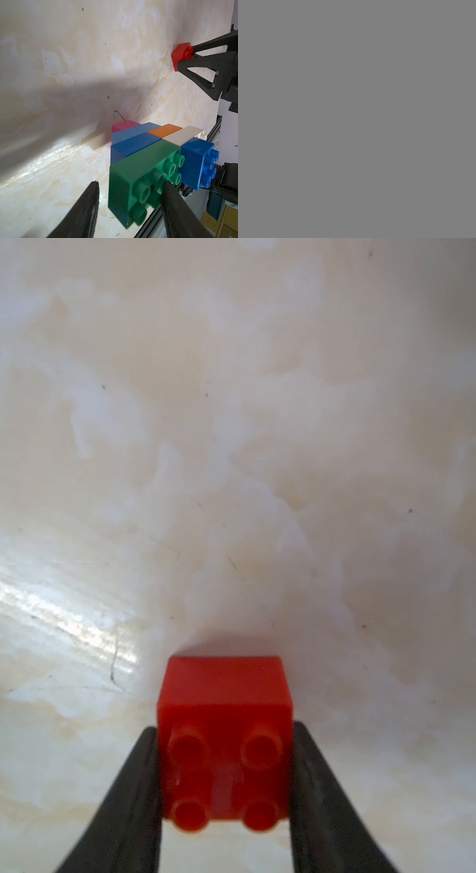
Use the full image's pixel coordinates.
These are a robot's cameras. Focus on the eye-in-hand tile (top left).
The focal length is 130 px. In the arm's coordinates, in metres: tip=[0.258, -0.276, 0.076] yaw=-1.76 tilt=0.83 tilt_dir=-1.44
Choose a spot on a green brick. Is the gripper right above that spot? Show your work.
Green brick: at (134, 165)
Where the gripper would land: (128, 189)
Gap right in the image: about -0.001 m
Gap up in the image: about 0.023 m
Image right, in the arm's axes = (cos(yaw), sin(yaw)) = (cos(-1.76), sin(-1.76)) = (-0.188, -0.982)
Image up, in the arm's axes = (-sin(yaw), cos(yaw)) = (0.982, -0.188)
Move = gap right * image right + gap up * image up = -0.001 * (-0.188, -0.982) + 0.023 * (0.982, -0.188) = (0.023, -0.003) m
New position = tip + move = (0.258, -0.276) + (0.023, -0.003) = (0.281, -0.279) m
Length of the move = sqrt(0.023^2 + (-0.003)^2) = 0.023 m
Lined up (within 0.02 m)? 0.023 >= 0.02, so no
